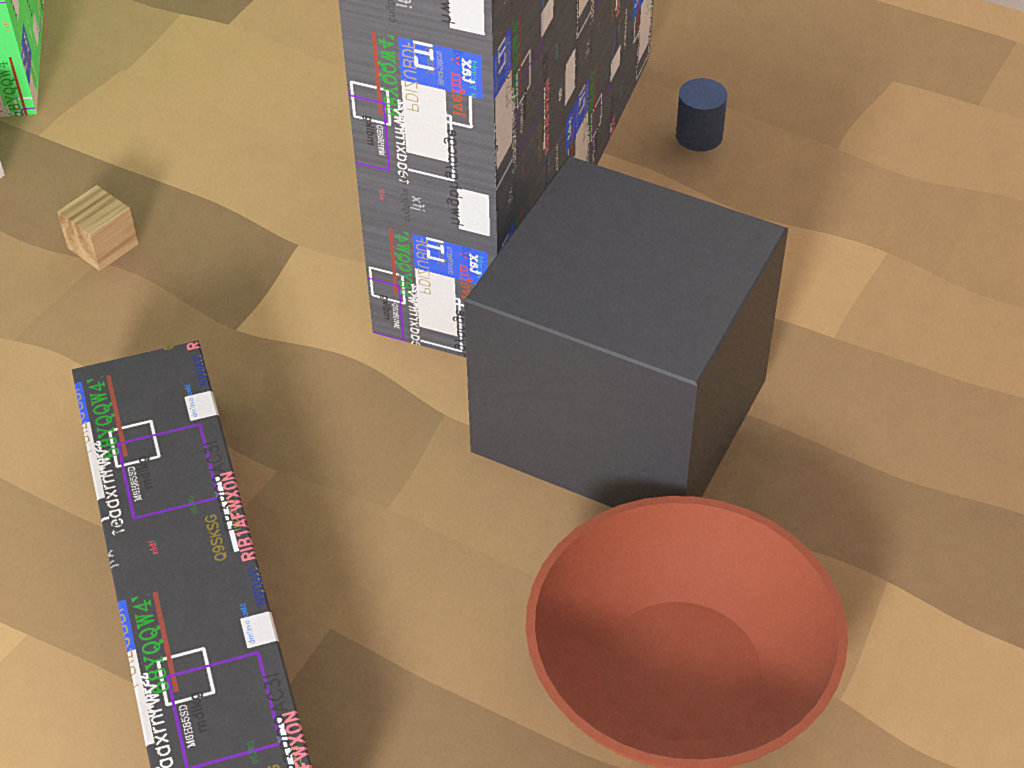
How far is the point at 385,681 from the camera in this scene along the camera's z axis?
1.921ft

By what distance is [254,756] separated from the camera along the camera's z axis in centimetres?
52.7

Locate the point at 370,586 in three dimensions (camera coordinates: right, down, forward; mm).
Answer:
(-49, 70, 611)

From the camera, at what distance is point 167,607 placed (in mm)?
563

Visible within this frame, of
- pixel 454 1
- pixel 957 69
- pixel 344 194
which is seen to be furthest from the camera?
pixel 957 69

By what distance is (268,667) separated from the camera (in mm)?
548

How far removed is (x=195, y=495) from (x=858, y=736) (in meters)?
0.23

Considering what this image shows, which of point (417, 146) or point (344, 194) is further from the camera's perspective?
point (344, 194)

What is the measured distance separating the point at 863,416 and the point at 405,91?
0.697ft

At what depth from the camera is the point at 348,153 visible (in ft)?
2.49

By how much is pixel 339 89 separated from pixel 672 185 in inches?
6.24

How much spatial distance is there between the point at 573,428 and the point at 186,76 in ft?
0.96

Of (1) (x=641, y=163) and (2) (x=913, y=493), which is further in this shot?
(1) (x=641, y=163)

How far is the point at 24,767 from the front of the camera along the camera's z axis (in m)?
0.57

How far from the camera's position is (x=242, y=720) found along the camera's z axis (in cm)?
53.5

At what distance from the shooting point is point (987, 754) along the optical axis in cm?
56.6

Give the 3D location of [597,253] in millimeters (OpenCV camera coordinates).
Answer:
(29, -45, 600)
